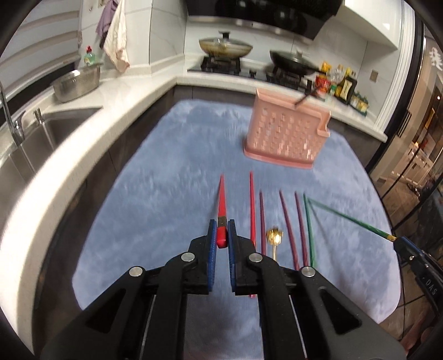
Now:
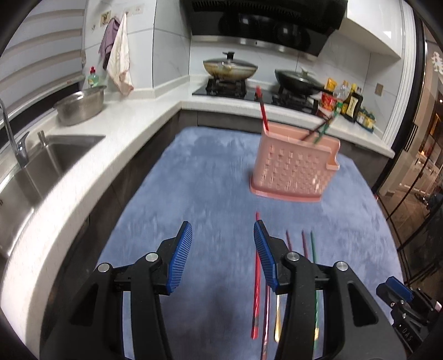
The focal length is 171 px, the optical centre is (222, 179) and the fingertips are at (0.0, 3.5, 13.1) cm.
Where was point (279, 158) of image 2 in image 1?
[271, 121]
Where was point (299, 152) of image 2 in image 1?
[290, 116]
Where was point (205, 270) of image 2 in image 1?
[201, 223]
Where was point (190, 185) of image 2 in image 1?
[185, 148]
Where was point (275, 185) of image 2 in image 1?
[268, 148]
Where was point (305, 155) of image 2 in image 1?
[296, 119]
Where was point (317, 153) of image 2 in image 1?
[308, 118]
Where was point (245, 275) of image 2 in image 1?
[240, 230]
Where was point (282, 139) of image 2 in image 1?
[274, 103]
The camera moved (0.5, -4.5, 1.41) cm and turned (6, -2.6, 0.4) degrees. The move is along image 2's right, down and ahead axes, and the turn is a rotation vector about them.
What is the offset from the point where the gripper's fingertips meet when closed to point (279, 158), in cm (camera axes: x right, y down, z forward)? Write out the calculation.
In image 1: (271, 121)
Lens distortion: too large to triangulate
Estimated depth ≈ 31.3 cm
Right of the camera ≈ 11.0 cm
Down from the camera ≈ -4.0 cm
Offset = (right, down, depth) − fingertips = (11.0, -4.0, 31.3) − (0.0, 3.5, 13.1) = (11.0, -7.5, 18.2) cm
Between the fingers? no
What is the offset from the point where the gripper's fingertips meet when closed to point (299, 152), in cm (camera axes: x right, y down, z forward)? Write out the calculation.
In image 1: (290, 116)
Lens distortion: too large to triangulate
Estimated depth ≈ 29.1 cm
Right of the camera ≈ 14.3 cm
Down from the camera ≈ -5.0 cm
Offset = (right, down, depth) − fingertips = (14.3, -5.0, 29.1) − (0.0, 3.5, 13.1) = (14.3, -8.5, 16.0) cm
Between the fingers? no
